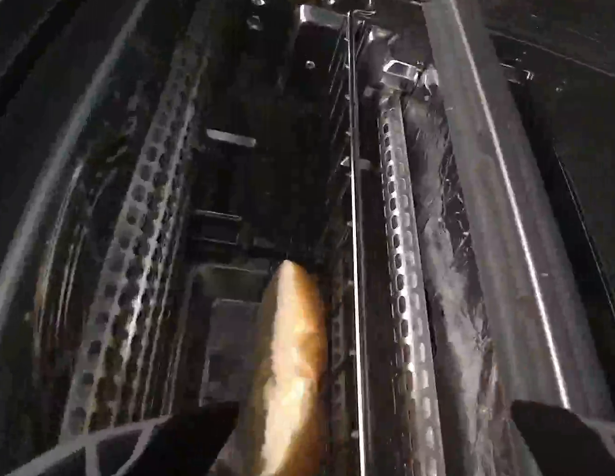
**Question:** Give me the depth of the spot at (12, 142).
**Answer:** 0.149 m

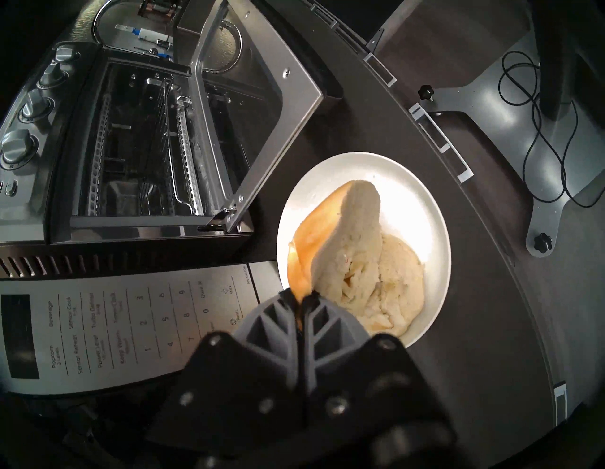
**Question:** Give me the depth of the spot at (221, 169).
**Answer:** 0.290 m

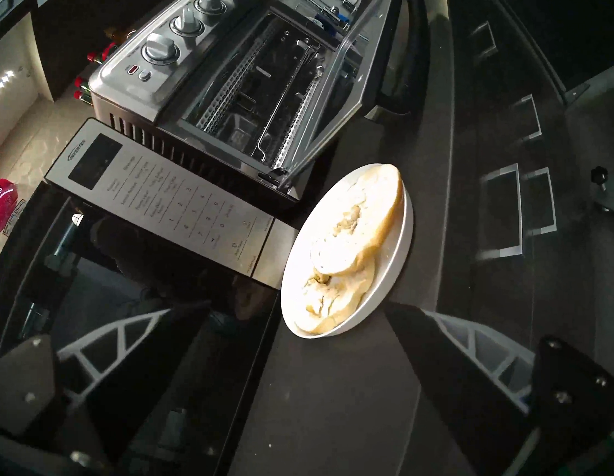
**Question:** Give me the depth of the spot at (409, 189).
**Answer:** 0.236 m

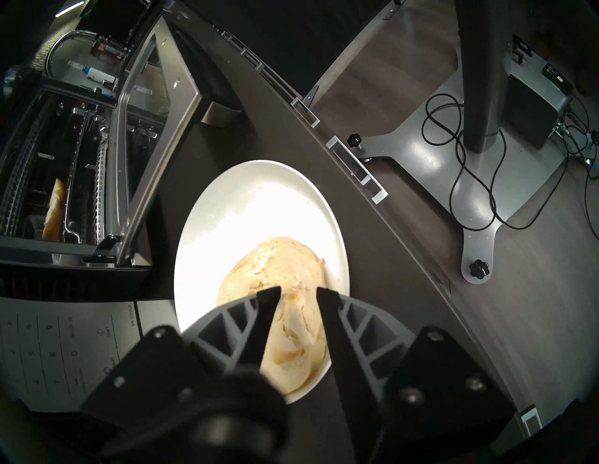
**Question:** Give me the depth of the spot at (485, 93).
**Answer:** 0.446 m

